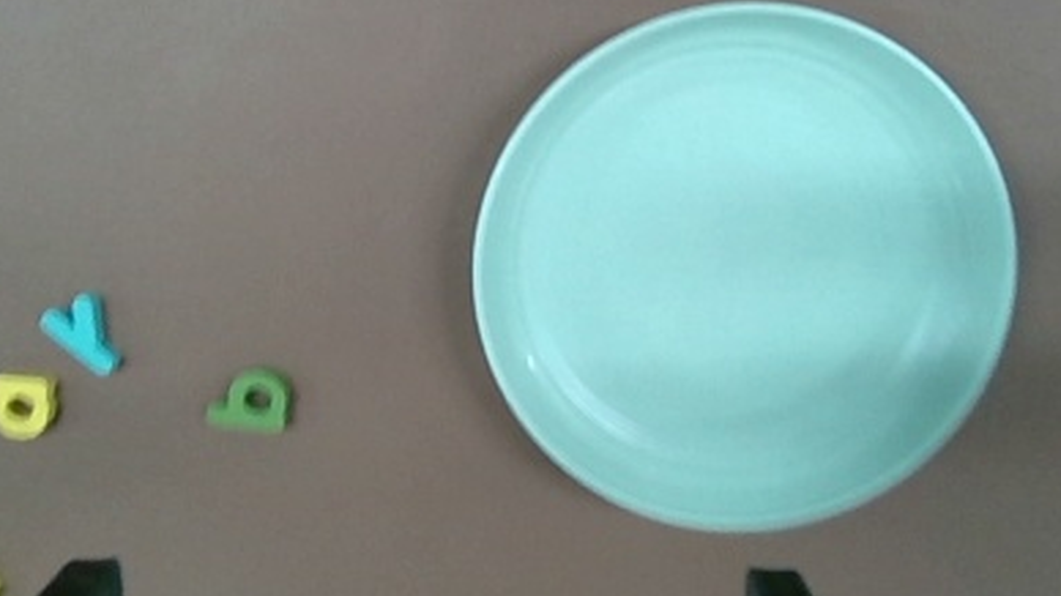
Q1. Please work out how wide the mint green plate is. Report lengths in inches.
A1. 7.8 in

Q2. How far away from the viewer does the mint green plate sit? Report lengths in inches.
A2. 16.1 in

